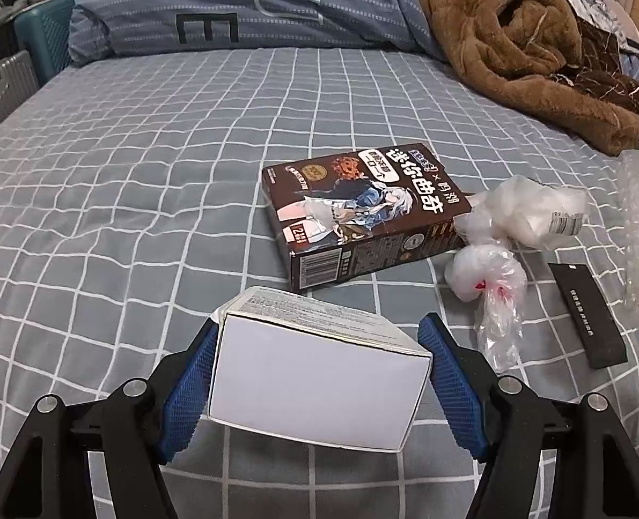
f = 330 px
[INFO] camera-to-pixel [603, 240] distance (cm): 29.1
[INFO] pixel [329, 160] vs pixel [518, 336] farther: pixel [329, 160]
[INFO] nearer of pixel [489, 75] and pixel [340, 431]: pixel [340, 431]
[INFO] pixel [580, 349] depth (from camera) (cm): 20.1
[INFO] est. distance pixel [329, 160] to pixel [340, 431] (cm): 21.2
